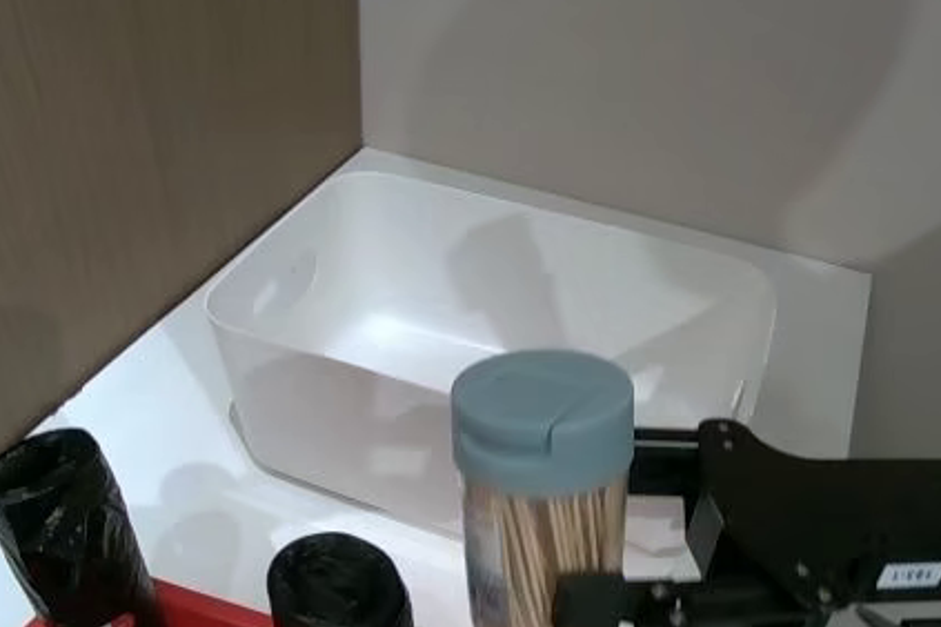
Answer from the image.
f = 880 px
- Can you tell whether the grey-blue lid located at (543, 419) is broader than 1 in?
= Yep.
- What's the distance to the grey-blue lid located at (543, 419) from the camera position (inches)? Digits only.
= 9
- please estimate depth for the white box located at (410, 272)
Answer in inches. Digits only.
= 25
